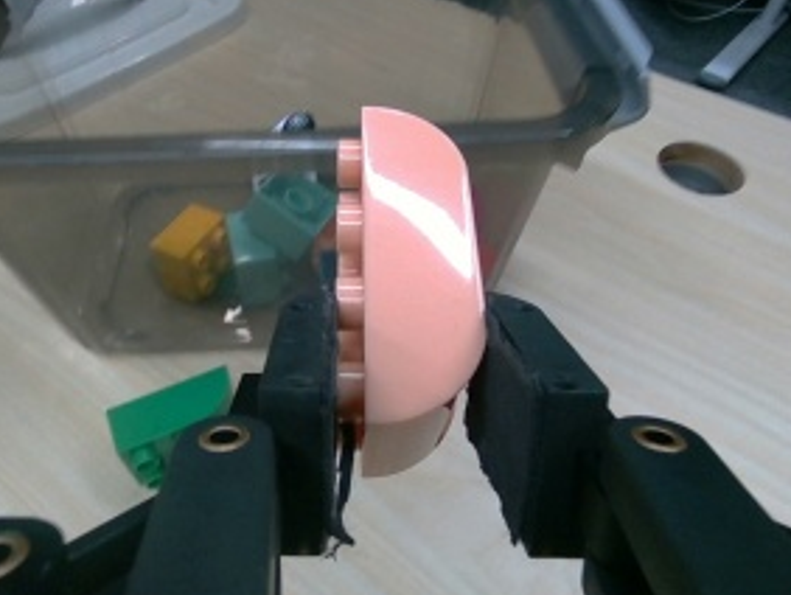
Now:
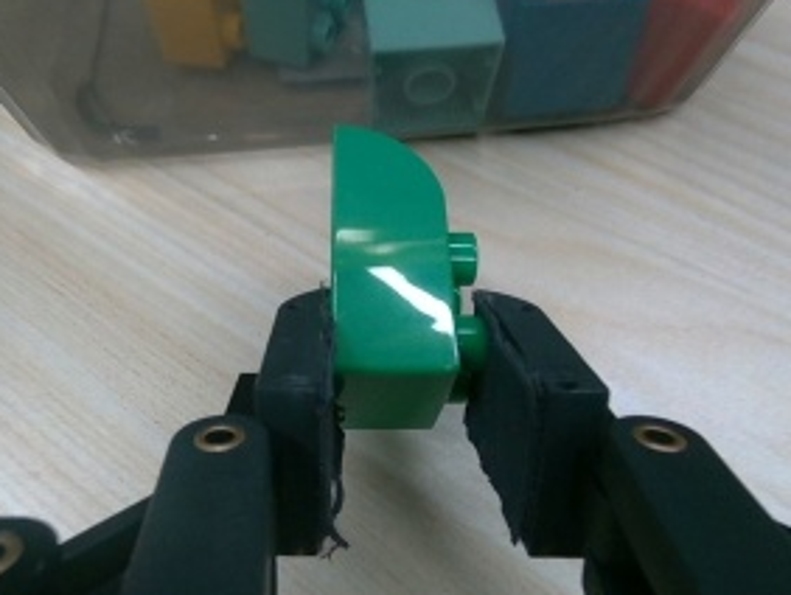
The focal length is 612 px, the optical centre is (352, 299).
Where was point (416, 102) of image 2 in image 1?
hidden
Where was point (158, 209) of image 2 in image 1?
[140, 386]
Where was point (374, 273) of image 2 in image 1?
hidden
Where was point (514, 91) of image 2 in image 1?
hidden
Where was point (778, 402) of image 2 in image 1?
[484, 529]
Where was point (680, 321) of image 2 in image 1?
[438, 476]
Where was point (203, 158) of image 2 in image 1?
[172, 354]
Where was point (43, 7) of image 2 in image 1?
[87, 290]
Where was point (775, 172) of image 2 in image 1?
hidden
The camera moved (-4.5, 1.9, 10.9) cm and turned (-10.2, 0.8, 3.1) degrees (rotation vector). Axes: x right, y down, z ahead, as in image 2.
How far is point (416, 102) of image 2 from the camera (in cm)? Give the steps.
Match in image 1: hidden, so can't triangulate
Depth: about 15.8 cm
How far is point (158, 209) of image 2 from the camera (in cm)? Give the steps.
Match in image 1: (140, 386)
Lens distortion: small
Corrected for the turn = (140, 386) rotated by (10.2, -0.8, -3.1) degrees = (135, 288)
Shift in y = 288 - 209 = 79 px
Pixels from centre = 288 - 299 = -11 px
Depth = (focal length * move down - pixels from centre * move ahead) / shift = (612 * 1.9 - (-11) * 10.9) / 79 = (1162.8 - (-119.9)) / 79 = 1282.7 / 79 = 16.2 cm
